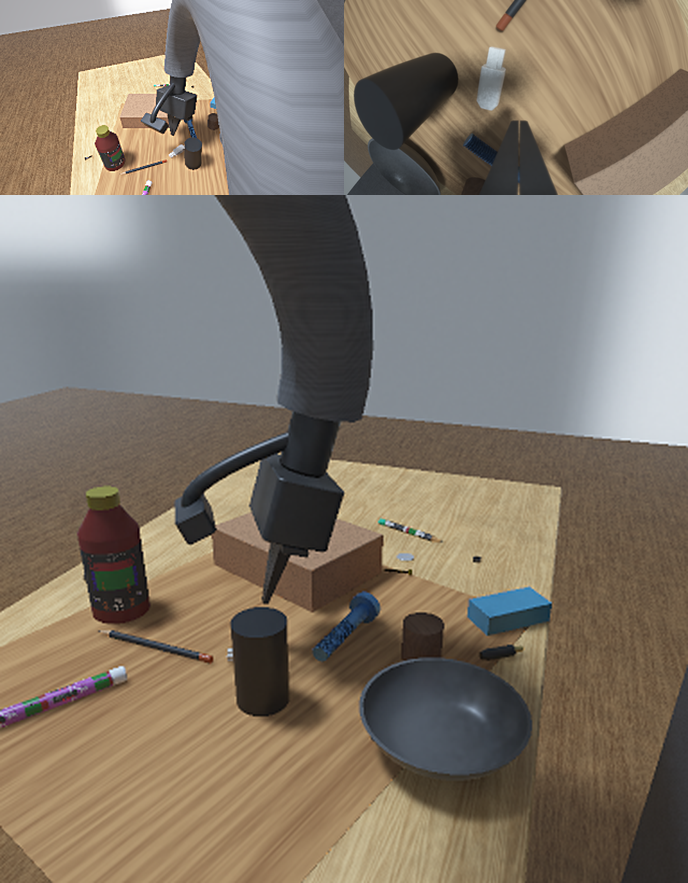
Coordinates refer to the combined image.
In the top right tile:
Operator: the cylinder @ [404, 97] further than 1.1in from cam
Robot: Yes.
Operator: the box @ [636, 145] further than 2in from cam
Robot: Yes.
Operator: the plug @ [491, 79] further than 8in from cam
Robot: No.
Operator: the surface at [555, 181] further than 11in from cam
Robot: No.
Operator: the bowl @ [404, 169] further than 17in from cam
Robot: No.
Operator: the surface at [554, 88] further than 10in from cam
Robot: No.
